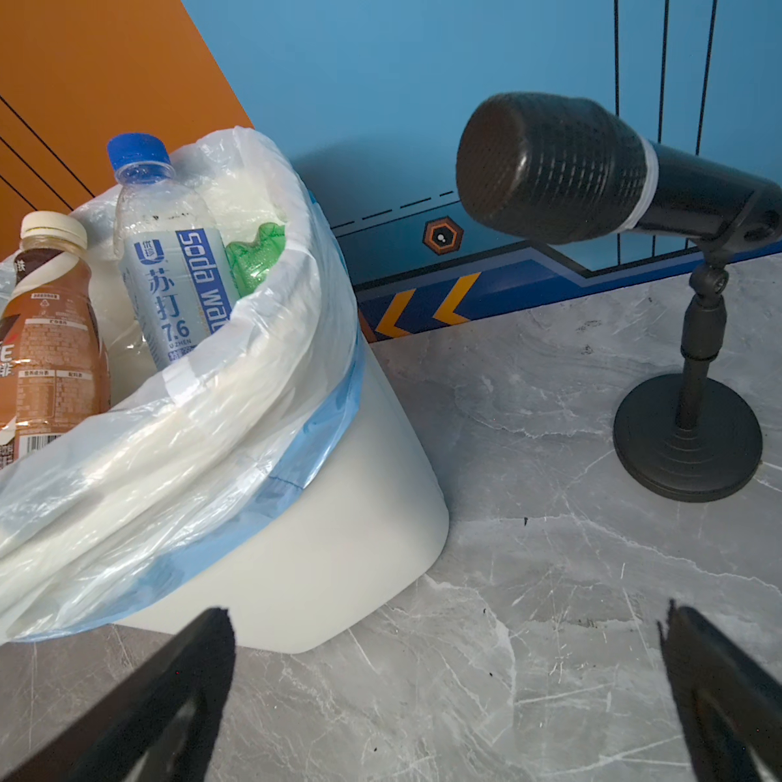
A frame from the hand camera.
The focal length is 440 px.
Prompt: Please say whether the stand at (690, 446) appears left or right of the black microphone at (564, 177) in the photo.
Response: Right.

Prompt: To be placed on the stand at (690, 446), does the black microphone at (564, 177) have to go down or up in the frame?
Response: Down.

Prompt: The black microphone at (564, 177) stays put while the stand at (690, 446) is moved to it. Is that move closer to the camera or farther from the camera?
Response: Closer.

